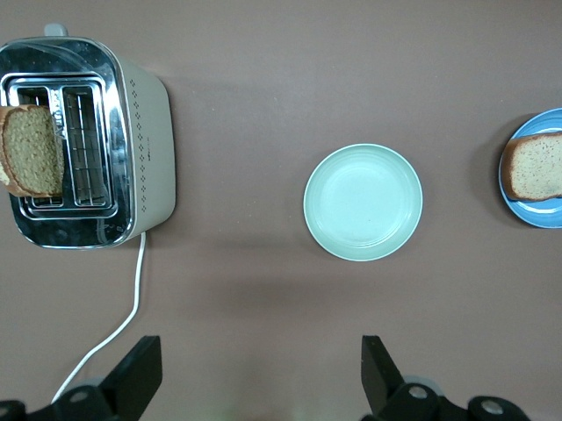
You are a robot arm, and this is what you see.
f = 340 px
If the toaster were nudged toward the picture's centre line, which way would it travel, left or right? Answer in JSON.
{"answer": "right"}
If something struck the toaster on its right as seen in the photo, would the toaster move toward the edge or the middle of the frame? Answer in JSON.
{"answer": "the edge"}
